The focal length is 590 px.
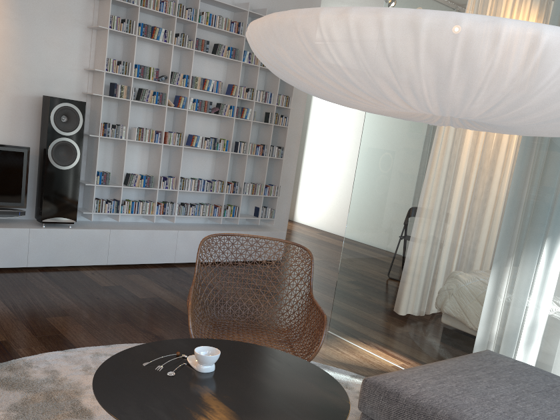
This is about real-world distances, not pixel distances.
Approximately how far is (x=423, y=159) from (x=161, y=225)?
111 inches

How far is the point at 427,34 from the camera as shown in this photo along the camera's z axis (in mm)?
1412

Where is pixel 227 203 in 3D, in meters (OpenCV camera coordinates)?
(-0.54, -0.06, 6.10)

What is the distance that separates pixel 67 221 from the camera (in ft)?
15.6

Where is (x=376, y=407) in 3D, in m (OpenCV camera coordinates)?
(0.38, 0.78, 2.29)

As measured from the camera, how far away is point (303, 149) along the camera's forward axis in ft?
30.7

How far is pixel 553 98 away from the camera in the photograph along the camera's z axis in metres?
1.51

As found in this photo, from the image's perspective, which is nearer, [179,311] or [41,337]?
[41,337]

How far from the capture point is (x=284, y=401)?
1875mm

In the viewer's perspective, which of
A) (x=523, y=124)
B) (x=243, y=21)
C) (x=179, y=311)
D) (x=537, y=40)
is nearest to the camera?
(x=537, y=40)

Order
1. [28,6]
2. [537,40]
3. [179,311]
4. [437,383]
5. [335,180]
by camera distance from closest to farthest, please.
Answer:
[537,40], [437,383], [179,311], [28,6], [335,180]

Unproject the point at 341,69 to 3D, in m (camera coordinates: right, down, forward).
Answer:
(0.17, -0.39, 1.66)

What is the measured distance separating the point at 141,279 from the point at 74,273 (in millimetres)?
515

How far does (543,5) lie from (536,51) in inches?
77.0

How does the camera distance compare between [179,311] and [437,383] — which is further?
[179,311]

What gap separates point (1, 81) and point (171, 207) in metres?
1.69

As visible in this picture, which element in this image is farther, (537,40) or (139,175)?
(139,175)

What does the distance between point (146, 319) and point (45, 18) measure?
2517 mm

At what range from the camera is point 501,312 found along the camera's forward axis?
3126mm

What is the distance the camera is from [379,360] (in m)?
3.71

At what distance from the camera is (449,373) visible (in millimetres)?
2448

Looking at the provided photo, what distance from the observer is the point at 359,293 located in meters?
3.93

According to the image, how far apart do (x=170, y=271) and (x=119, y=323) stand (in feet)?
4.81
